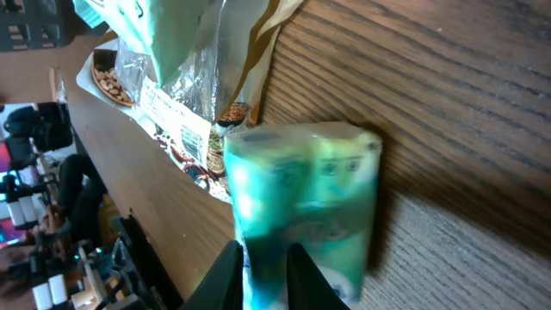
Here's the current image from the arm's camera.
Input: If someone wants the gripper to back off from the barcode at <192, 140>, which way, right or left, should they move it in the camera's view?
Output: right
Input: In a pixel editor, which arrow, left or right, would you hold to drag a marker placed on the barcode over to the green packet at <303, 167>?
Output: right
